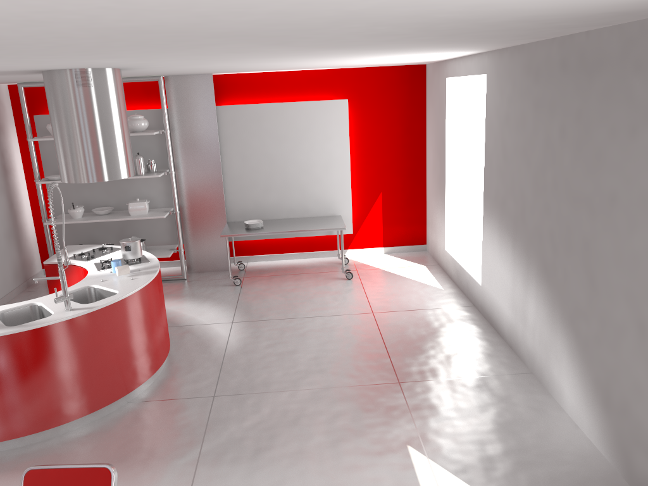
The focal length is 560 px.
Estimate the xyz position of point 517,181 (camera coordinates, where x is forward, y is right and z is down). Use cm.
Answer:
(467, 161, -51)

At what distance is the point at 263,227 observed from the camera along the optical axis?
23.4 feet

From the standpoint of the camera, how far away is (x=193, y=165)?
24.0 feet

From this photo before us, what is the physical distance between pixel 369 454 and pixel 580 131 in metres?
2.50

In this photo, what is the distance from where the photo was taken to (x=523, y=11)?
2328 mm

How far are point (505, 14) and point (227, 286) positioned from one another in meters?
5.30

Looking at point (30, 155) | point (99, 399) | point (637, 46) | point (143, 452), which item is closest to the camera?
point (637, 46)

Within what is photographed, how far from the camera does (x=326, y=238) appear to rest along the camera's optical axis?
8055 millimetres

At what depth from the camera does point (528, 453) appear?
11.9ft

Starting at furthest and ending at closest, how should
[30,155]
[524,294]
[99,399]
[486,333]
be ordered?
1. [30,155]
2. [486,333]
3. [524,294]
4. [99,399]

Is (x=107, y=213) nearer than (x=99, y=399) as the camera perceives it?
No

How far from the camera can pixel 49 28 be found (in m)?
2.10

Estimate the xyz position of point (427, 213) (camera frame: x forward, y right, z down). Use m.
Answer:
(8.00, 1.47, -0.42)

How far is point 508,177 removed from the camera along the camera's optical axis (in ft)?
16.0

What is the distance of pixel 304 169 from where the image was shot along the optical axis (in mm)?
7482

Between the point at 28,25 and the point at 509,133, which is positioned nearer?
the point at 28,25

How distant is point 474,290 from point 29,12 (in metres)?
5.15

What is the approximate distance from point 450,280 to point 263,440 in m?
3.69

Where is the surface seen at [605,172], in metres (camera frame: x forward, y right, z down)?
(3.35, 1.68, -0.42)

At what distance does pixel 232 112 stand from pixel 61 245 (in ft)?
9.60

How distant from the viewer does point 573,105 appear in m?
3.67

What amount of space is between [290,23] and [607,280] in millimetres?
2418

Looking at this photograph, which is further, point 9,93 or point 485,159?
point 9,93
